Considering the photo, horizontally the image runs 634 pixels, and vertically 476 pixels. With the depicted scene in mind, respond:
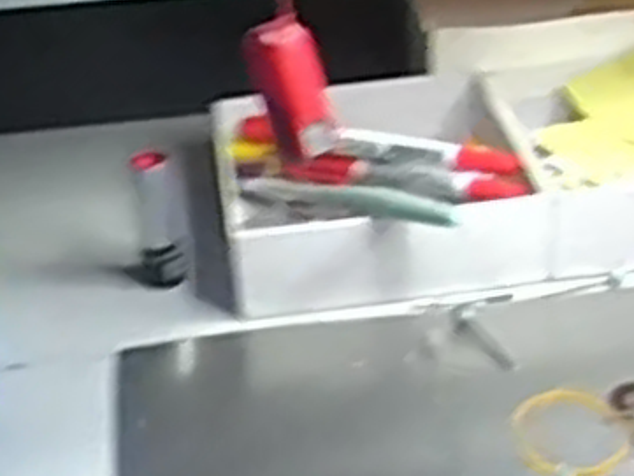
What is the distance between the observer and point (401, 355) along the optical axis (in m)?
0.50

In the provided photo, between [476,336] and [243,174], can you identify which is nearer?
[476,336]

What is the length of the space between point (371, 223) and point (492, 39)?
0.500 feet

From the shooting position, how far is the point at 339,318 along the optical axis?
0.53 meters

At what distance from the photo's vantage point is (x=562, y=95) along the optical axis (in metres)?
0.61

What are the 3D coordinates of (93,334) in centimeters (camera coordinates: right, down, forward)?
(-9.0, 3.9, 52.4)

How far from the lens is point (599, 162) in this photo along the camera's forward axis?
0.57m

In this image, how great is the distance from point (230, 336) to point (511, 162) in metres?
0.14

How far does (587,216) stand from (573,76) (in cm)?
13.0

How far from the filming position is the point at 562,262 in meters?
0.53

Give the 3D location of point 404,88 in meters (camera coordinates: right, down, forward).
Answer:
(0.043, -0.073, 0.624)

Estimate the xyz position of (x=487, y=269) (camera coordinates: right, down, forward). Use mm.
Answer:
(70, 13, 527)

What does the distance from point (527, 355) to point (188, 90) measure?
0.26 meters

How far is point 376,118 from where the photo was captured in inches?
24.76

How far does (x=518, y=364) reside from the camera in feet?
1.60

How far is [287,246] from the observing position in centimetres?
51.0

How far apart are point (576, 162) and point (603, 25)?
9.4 cm

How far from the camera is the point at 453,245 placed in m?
0.52

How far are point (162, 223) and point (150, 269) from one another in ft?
0.07

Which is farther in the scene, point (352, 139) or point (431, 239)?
point (352, 139)
